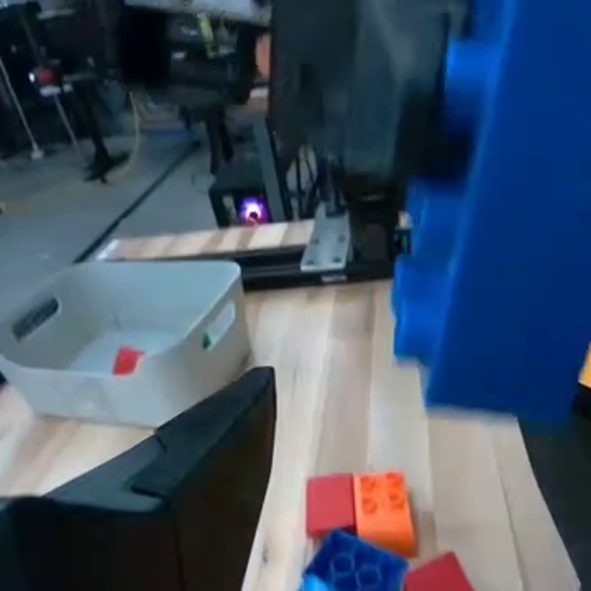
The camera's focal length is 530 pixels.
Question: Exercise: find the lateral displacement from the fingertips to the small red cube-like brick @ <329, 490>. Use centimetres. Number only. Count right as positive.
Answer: -2.2

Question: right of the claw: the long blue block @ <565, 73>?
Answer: yes

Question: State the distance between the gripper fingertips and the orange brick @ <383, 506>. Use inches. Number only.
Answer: 8.9

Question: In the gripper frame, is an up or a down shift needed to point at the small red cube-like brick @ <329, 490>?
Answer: down

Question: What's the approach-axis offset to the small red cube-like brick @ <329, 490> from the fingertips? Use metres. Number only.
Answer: 0.171

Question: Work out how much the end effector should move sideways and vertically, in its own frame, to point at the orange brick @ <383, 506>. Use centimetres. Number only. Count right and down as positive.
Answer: 1.1, 16.5

